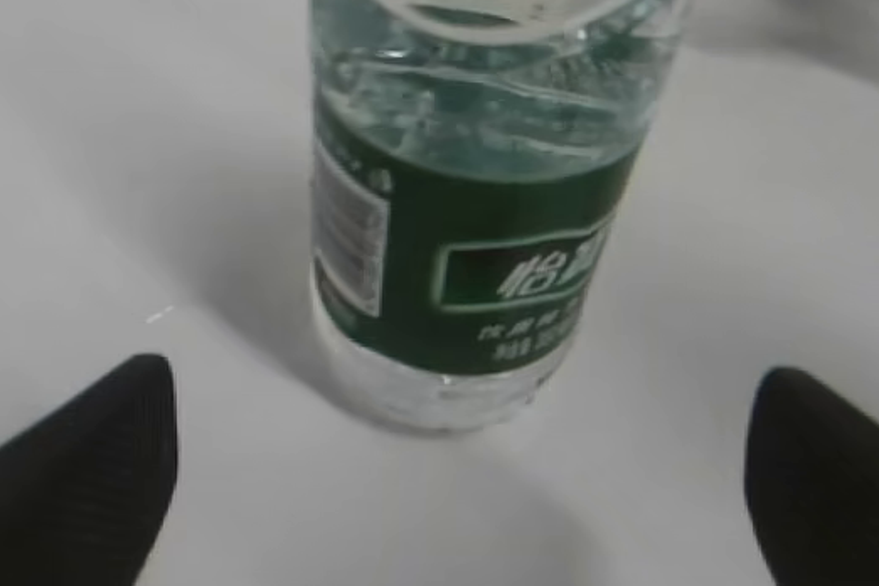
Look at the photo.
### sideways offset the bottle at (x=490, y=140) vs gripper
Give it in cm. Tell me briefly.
0.3 centimeters to the right or so.

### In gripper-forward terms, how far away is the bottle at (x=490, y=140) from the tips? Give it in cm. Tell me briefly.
About 1.8 centimeters along the axis.

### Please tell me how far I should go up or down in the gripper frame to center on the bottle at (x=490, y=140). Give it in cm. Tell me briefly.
Around 3.4 centimeters up, I think.

